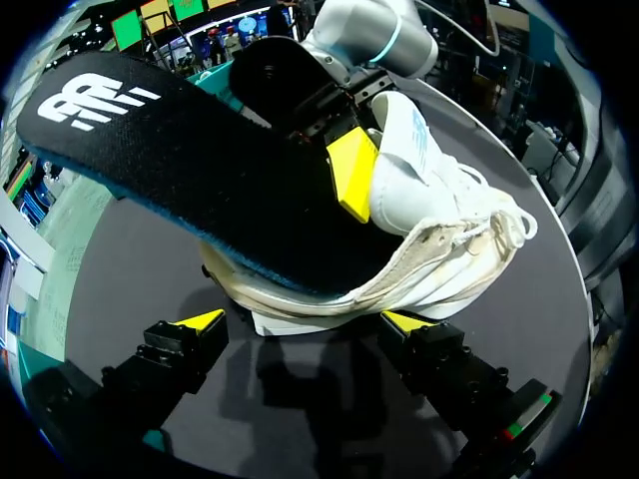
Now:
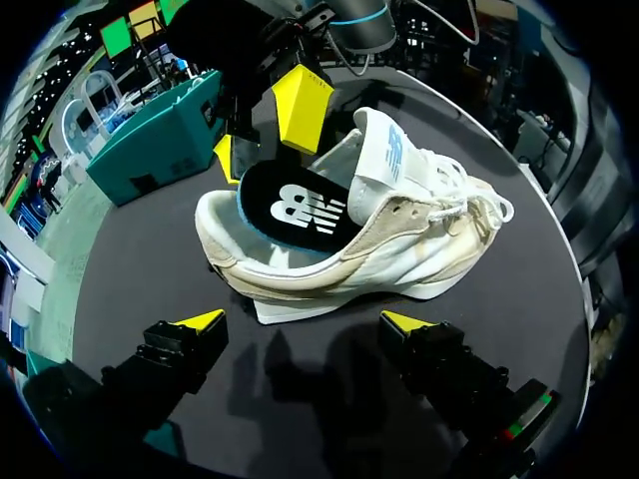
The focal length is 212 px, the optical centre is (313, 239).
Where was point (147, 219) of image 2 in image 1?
[146, 212]
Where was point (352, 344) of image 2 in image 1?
[356, 364]
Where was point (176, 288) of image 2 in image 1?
[170, 289]
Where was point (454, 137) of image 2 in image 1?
[470, 145]
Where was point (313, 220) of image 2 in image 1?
moved
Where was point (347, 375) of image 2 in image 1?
[348, 396]
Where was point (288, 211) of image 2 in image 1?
moved
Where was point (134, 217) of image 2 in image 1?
[133, 209]
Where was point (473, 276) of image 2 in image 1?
[486, 295]
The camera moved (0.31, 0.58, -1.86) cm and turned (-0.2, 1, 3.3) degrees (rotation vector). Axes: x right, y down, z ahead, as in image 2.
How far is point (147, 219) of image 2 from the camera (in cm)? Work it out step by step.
Match in image 1: (146, 212)
Lens distortion: too large to triangulate
Depth: about 29.7 cm
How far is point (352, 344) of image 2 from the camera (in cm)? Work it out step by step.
Match in image 1: (356, 364)
Lens distortion: too large to triangulate
Depth: about 16.5 cm
